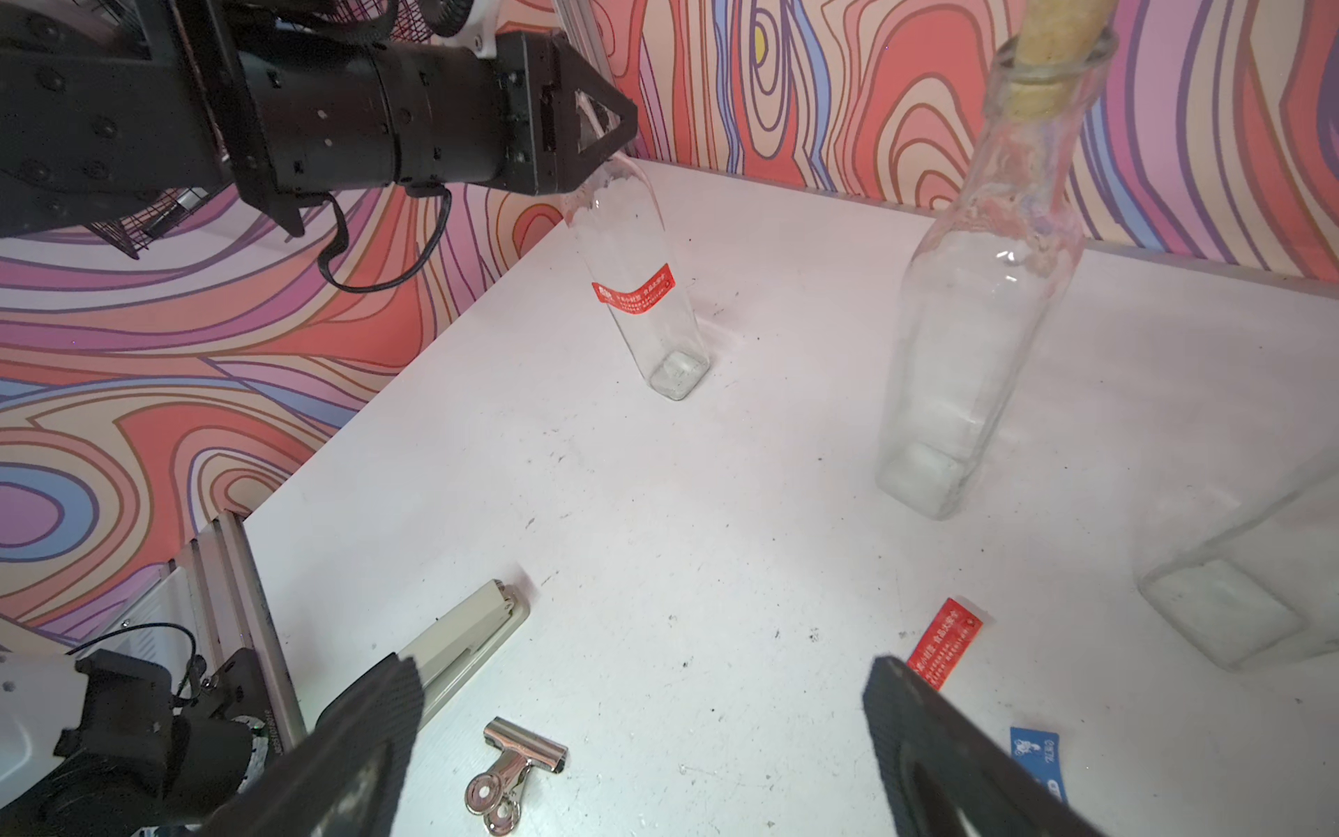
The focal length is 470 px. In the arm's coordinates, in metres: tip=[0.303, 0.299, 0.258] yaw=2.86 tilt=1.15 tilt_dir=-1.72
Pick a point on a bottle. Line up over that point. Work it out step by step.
Bottle: pixel (992, 266)
Going straight down, the gripper lands at: (762, 773)
Gap right in the picture ~ 0.129 m
Gap up in the picture ~ 0.141 m
Picture right, in the arm's axes = (cos(yaw), sin(yaw)) = (cos(2.86), sin(2.86)) = (-0.961, 0.278)
Picture up, in the arm's axes = (-sin(yaw), cos(yaw)) = (-0.278, -0.961)
Move = gap right * picture right + gap up * picture up = 0.129 * (-0.961, 0.278) + 0.141 * (-0.278, -0.961) = (-0.163, -0.100) m
Target = tip + move = (0.303, 0.299) + (-0.163, -0.100) = (0.140, 0.199) m
Distance to move = sqrt((-0.163)**2 + (-0.100)**2) = 0.191 m
Already lined up (within 0.02 m)? 0.191 >= 0.02, so no
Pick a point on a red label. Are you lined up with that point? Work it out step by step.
Red label: pixel (634, 303)
Going straight down, the gripper lands at: (762, 773)
Gap right in the picture ~ -0.053 m
Gap up in the picture ~ 0.289 m
Picture right, in the arm's axes = (cos(yaw), sin(yaw)) = (cos(2.86), sin(2.86)) = (-0.961, 0.278)
Picture up, in the arm's axes = (-sin(yaw), cos(yaw)) = (-0.278, -0.961)
Move = gap right * picture right + gap up * picture up = -0.053 * (-0.961, 0.278) + 0.289 * (-0.278, -0.961) = (-0.029, -0.292) m
Target = tip + move = (0.303, 0.299) + (-0.029, -0.292) = (0.274, 0.007) m
Distance to move = sqrt((-0.029)**2 + (-0.292)**2) = 0.293 m
Lined up (within 0.02 m)? 0.293 >= 0.02, so no
